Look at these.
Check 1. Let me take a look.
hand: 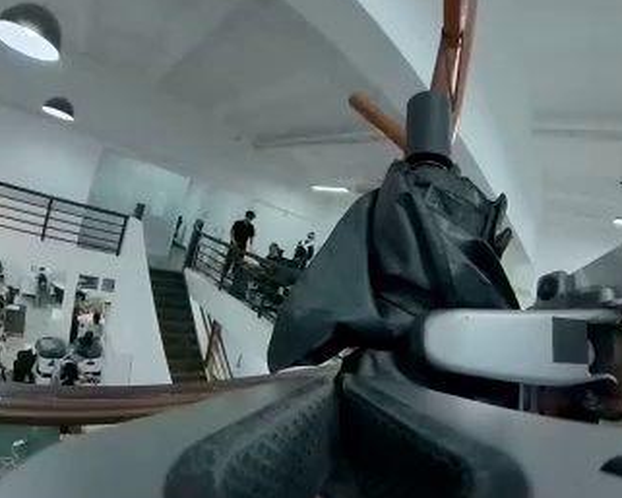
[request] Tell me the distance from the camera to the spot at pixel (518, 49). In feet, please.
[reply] 6 feet
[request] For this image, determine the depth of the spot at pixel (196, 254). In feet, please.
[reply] 20 feet
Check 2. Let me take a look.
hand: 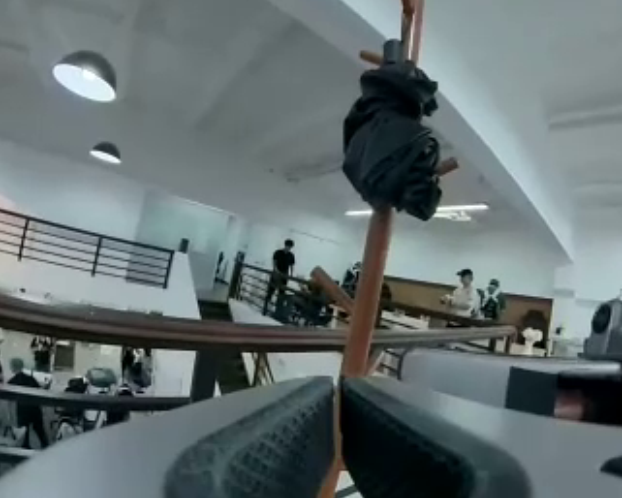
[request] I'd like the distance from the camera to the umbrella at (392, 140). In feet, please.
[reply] 1 foot
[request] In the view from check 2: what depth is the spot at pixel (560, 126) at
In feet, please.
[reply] 9 feet
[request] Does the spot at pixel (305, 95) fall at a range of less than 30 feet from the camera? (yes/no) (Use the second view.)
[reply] Yes
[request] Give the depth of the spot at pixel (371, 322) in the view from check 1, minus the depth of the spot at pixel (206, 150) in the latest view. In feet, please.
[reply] -17 feet
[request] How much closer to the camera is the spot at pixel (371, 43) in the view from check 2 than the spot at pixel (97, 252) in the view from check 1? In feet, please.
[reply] 13 feet
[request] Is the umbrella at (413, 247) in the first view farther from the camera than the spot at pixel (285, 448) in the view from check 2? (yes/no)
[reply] Yes
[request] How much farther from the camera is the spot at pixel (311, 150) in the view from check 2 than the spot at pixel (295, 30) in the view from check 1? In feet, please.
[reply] 8 feet
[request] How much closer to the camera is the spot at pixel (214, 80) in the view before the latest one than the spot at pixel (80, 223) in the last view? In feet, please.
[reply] 3 feet
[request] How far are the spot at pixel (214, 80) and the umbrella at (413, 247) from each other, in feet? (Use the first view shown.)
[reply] 16 feet
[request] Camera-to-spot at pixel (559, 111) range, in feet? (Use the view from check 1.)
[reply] 8 feet
